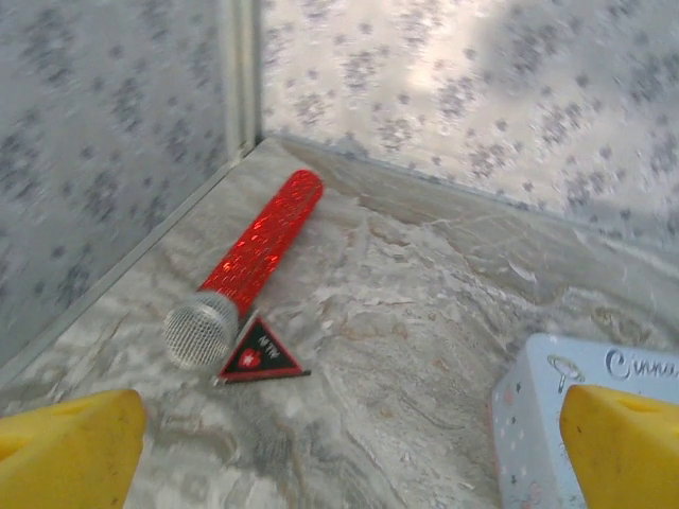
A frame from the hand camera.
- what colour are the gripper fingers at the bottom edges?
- the gripper fingers are yellow.
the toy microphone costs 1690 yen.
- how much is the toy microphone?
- 1690 yen
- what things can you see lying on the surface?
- a microphone, a triangular tag and a box
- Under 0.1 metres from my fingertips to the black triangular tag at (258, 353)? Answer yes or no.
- No
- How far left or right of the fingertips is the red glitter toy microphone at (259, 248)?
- Left: 0.07 metres
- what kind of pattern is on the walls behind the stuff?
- a floral print
